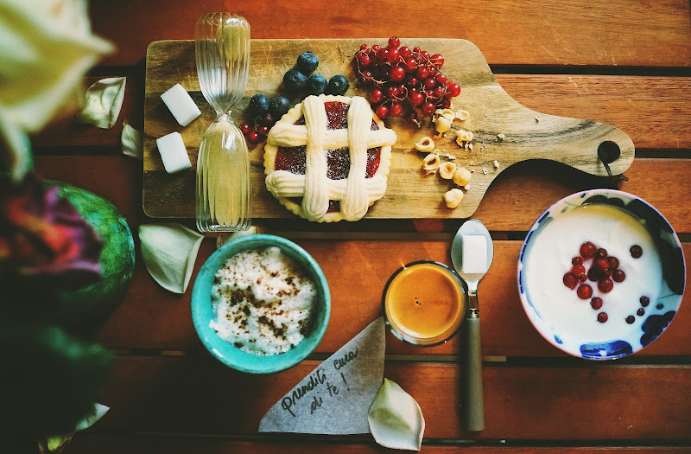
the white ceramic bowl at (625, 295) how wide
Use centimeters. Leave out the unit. 12.3
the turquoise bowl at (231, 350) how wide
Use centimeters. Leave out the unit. 9.1
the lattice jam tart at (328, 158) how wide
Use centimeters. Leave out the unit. 9.4
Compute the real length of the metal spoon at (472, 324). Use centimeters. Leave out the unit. 15.5
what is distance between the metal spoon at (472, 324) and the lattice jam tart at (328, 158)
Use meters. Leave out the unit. 0.160
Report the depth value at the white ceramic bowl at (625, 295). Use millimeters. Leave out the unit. 489
